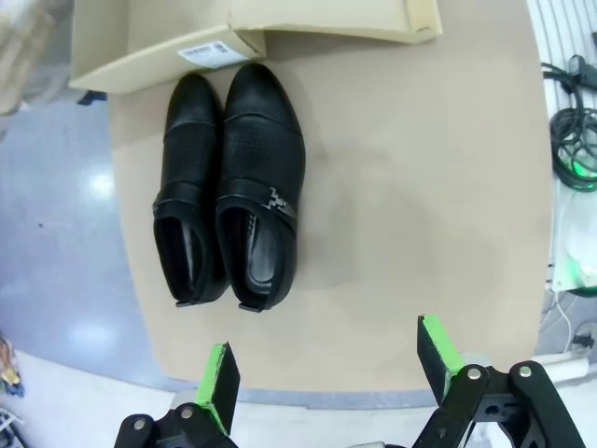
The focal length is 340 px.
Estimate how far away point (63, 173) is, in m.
1.536
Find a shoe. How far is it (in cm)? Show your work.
Pixel: (262, 176)
Edges: (220, 184), (300, 191)
Size in the image = sqrt((300 - 220)^2 + (191 - 184)^2) = 80 px
True size ≈ 8.8 cm
Depth = focal length * true size / size in the image = 340 * 8.8 / 80 = 37.4 cm
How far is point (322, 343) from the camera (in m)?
0.456
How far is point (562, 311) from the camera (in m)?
1.066
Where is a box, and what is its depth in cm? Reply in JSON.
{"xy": [133, 46], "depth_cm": 40.3}
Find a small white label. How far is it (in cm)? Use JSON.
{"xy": [215, 55], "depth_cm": 32.9}
